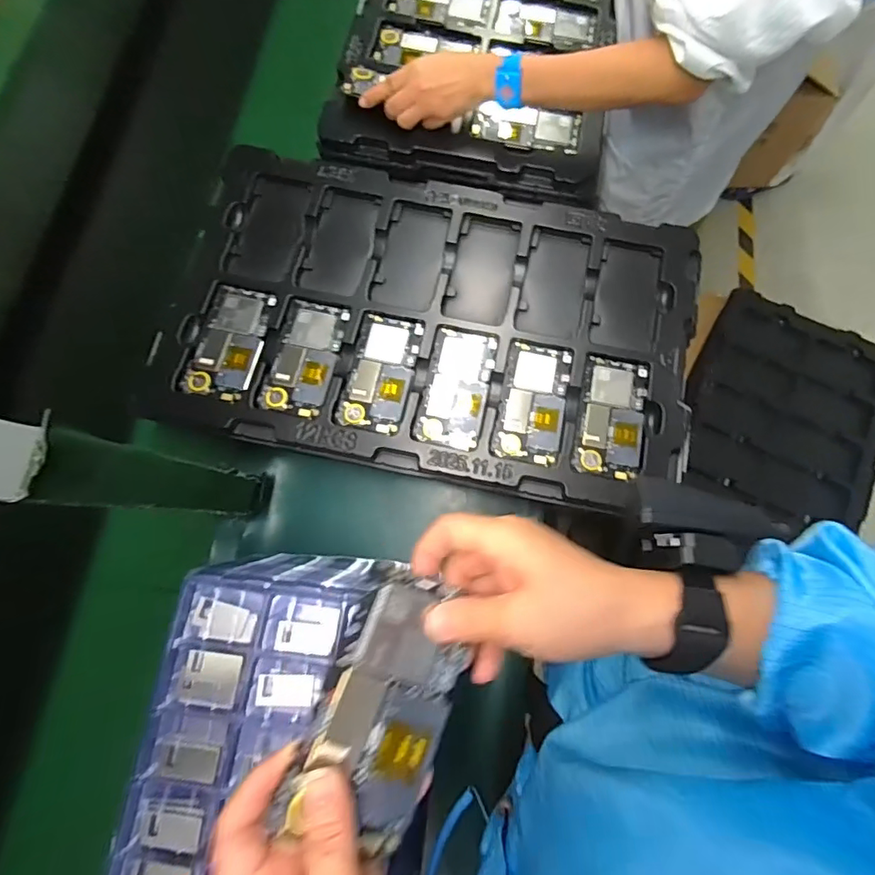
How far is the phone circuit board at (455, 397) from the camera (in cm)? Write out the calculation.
Edge pixels: (469, 332), (442, 447)
True size ≈ 12.6 cm
Size in the image = √((469 − 442)² + (447 − 332)²) = 118 px
Focal length ≈ 500 px
Depth = focal length × true size ÷ size in the image = 500 × 12.6 ÷ 118 = 53.4 cm
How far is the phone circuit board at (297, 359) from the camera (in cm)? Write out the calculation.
Edge pixels: (322, 304), (286, 413)
True size ≈ 12.3 cm
Size in the image = √((322 − 286)² + (413 − 304)²) = 115 px
Depth = focal length × true size ÷ size in the image = 500 × 12.3 ÷ 115 = 53.5 cm
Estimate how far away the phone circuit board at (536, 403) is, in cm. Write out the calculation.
Edge pixels: (545, 346), (522, 461)
True size ≈ 12.4 cm
Size in the image = √((545 − 522)² + (461 − 346)²) = 117 px
Depth = focal length × true size ÷ size in the image = 500 × 12.4 ÷ 117 = 53.0 cm
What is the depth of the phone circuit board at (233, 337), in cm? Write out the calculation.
Edge pixels: (244, 289), (205, 395)
True size ≈ 12.2 cm
Size in the image = √((244 − 205)² + (395 − 289)²) = 113 px
Depth = focal length × true size ÷ size in the image = 500 × 12.2 ÷ 113 = 54.0 cm
